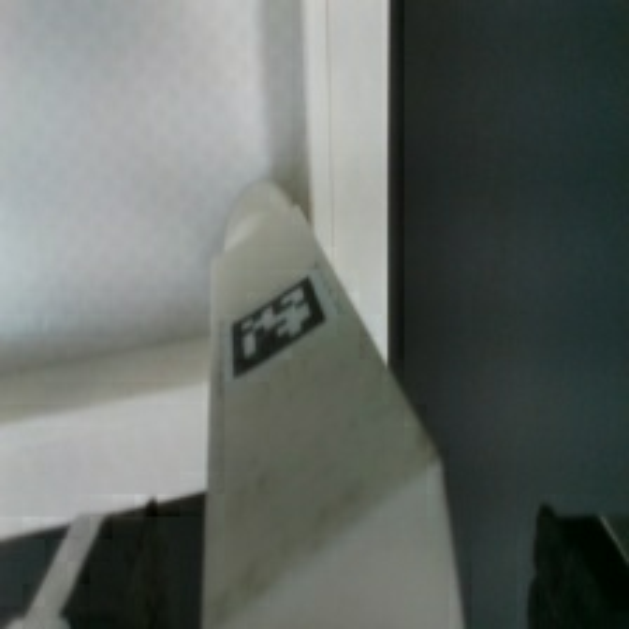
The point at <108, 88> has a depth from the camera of 16.8 cm.
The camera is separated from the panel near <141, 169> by 17.6 cm.
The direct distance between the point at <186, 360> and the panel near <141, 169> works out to 4.6 cm.
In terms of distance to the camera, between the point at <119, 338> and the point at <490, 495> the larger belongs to the point at <490, 495>.
